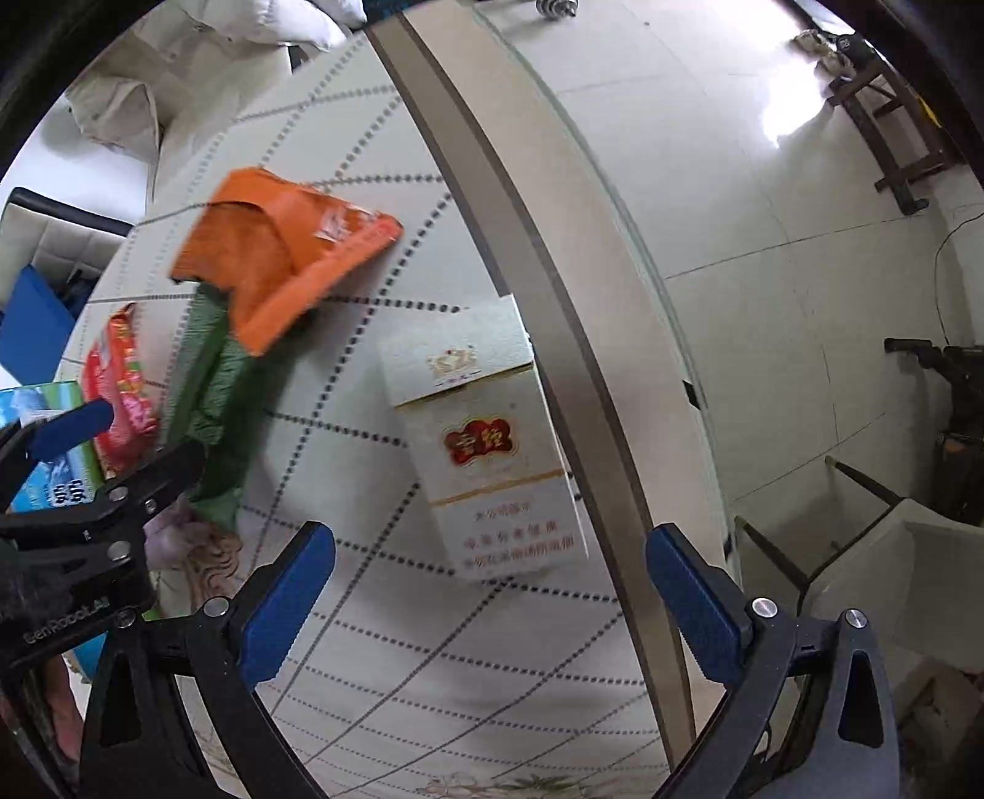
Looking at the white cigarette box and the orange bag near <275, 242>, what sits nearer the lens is the orange bag.
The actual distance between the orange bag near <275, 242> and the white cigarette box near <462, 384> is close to 8.8 cm.
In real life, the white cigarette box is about 11.2 cm long.
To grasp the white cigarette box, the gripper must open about 5.6 cm.
